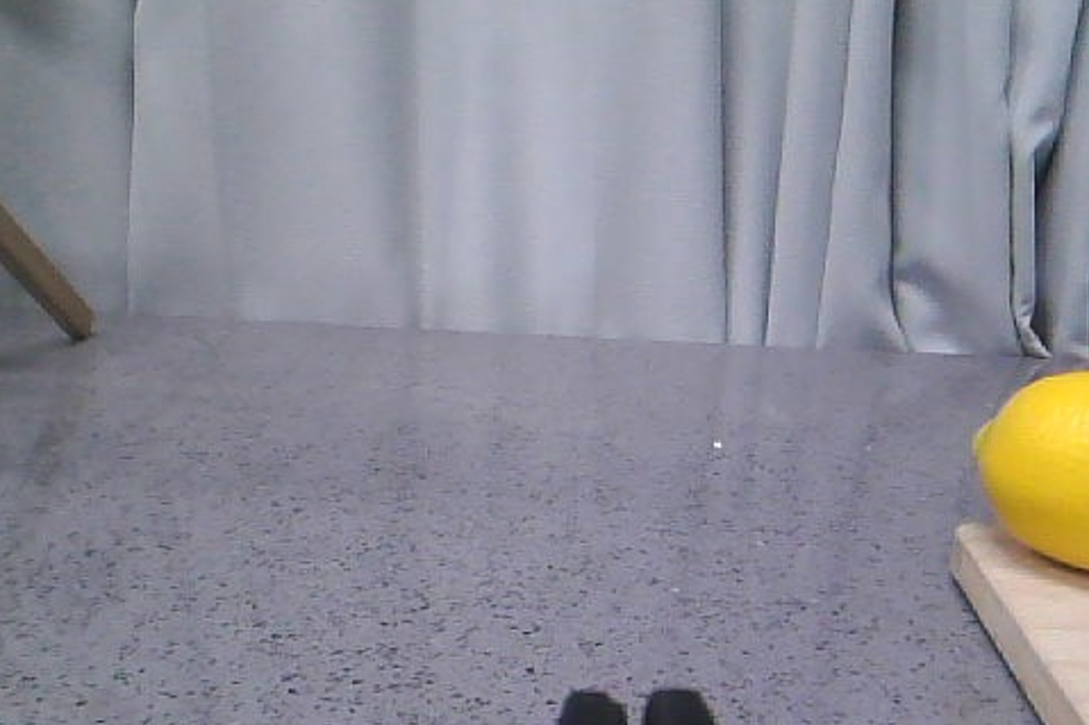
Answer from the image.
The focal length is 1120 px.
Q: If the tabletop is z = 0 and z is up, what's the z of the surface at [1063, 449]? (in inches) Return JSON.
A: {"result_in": 2.5}
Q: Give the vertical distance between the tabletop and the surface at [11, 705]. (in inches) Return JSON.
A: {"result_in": 0.0}
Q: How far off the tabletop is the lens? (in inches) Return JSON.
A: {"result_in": 6.7}
